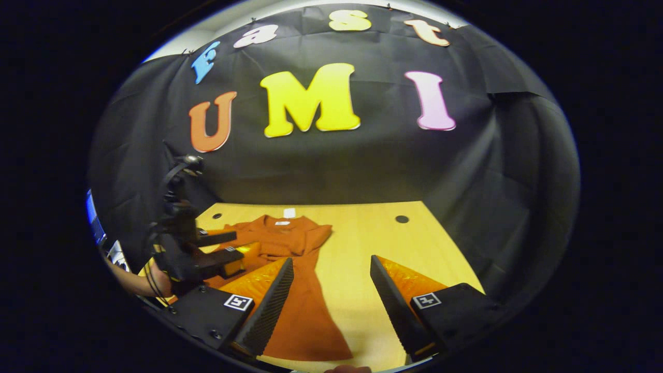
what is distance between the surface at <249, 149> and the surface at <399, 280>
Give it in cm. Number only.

70.9

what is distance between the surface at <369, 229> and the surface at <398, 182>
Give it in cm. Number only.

26.2

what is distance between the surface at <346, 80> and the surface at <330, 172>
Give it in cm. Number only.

40.6

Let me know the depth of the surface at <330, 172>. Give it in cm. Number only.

64.4

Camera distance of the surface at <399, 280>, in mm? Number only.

97

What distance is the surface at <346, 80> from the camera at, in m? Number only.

0.464

